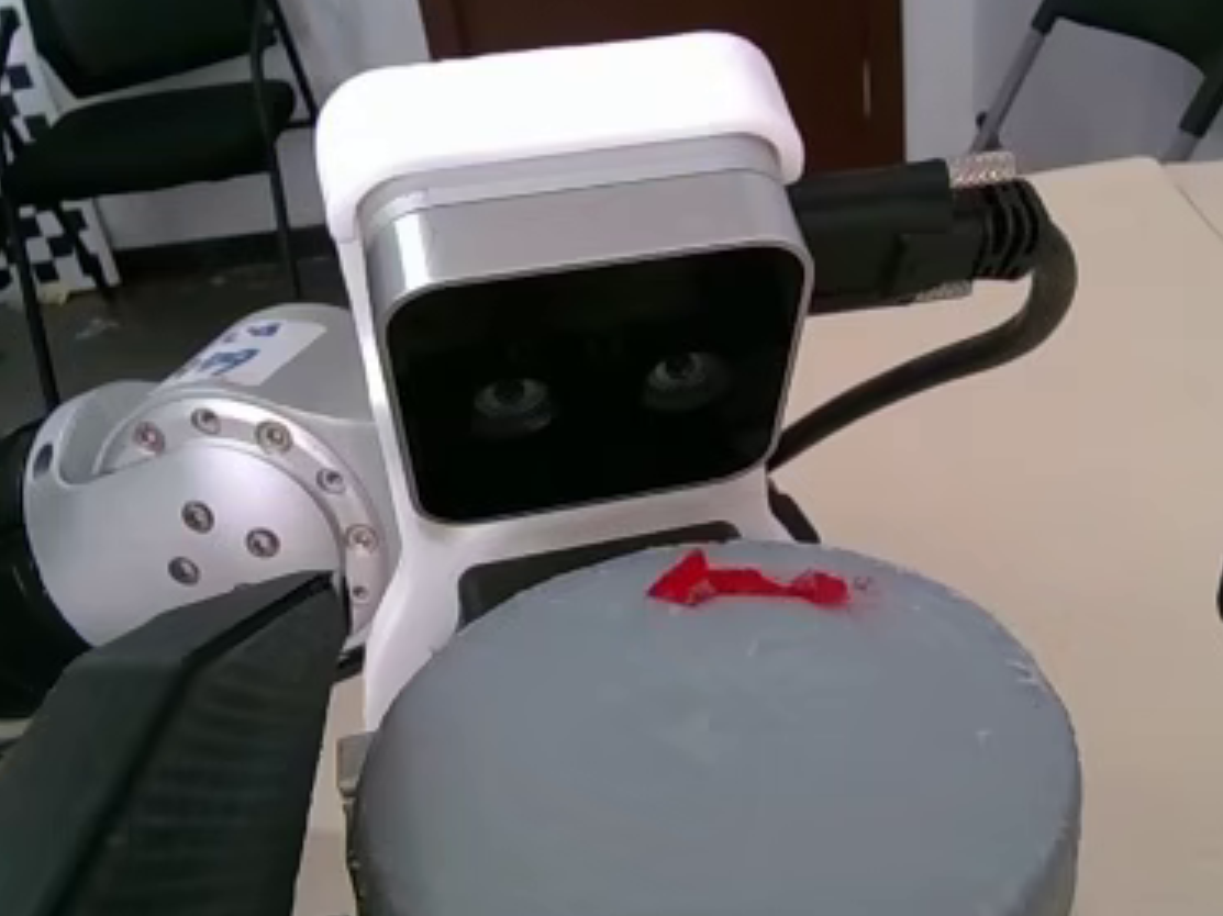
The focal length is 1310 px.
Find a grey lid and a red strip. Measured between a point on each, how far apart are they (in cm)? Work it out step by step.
Grey lid: pixel (713, 868), depth ~ 7.3 cm
Red strip: pixel (690, 581), depth ~ 9.9 cm
Difference in the image plane ~ 1.4 cm
Depth difference = 9.9 - 7.3 = 2.6 cm
Total distance = sqrt(difference in the image plane**2 + depth difference**2) = sqrt(1.4**2 + 2.6**2) = 3.0 cm
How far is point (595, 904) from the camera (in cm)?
7.2
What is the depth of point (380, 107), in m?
0.122
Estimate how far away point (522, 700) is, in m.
0.088
